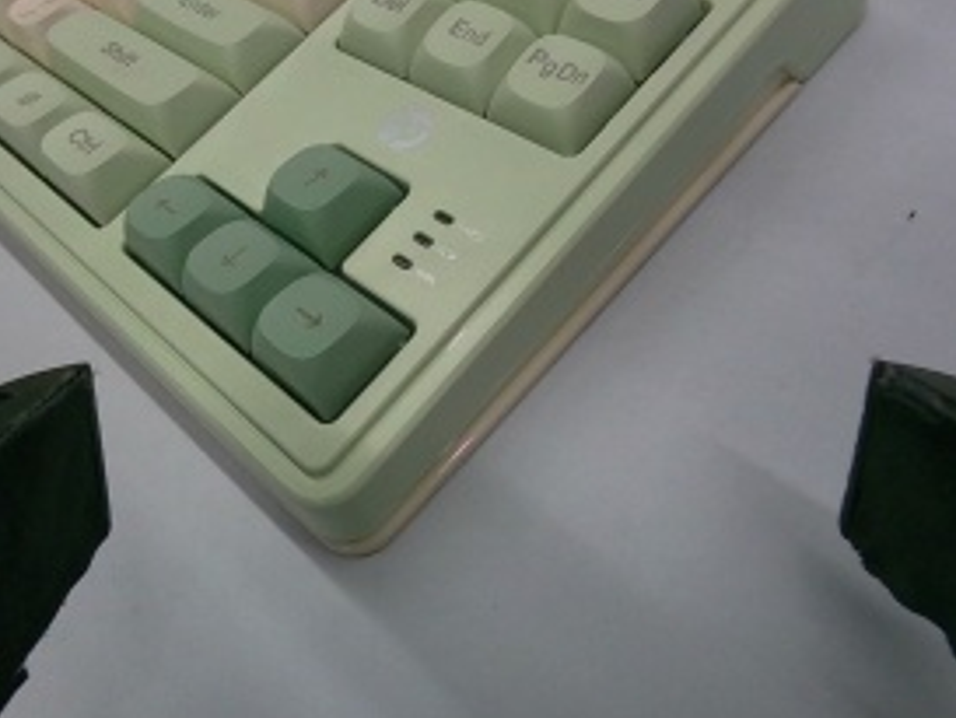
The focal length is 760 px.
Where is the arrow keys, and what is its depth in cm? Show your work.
Position in the image: (264, 260)
Edges: (207, 314), (274, 237)
Size in the image = sqrt((274 - 207)^2 + (314 - 237)^2) = 102 px
True size ≈ 1.6 cm
Distance from the camera = focal length * true size / size in the image = 760 * 1.6 / 102 = 11.9 cm
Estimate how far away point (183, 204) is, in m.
0.128
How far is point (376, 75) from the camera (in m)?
0.140
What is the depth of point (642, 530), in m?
0.113
